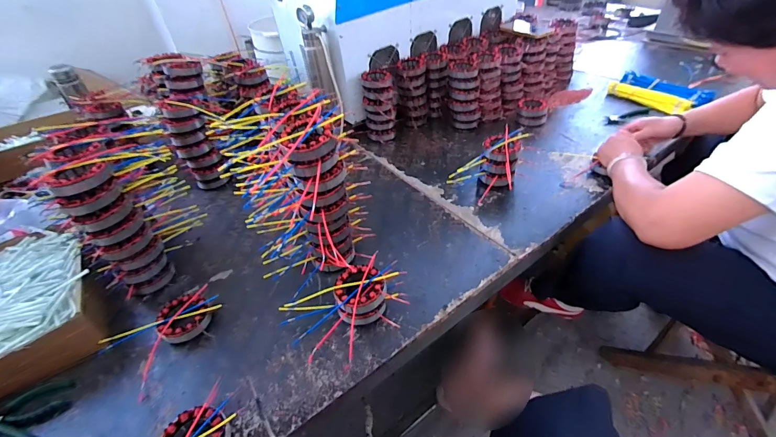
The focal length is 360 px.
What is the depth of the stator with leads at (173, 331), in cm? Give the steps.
Edge pixels: (207, 283), (139, 400)
Actual size: about 24.0 cm
Size in pixels = sqrt((207 - 139)^2 + (400 - 283)^2) = 135 px
Distance from the camera = focal length * actual size / size in pixels = 360 * 24.0 / 135 = 64.0 cm
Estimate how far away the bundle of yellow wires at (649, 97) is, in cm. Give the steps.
Edge pixels: (608, 85), (691, 108)
Actual size: about 26.3 cm
Size in pixels = sqrt((691 - 608)^2 + (108 - 85)^2) = 86 px
Distance from the camera = focal length * actual size / size in pixels = 360 * 26.3 / 86 = 110.1 cm
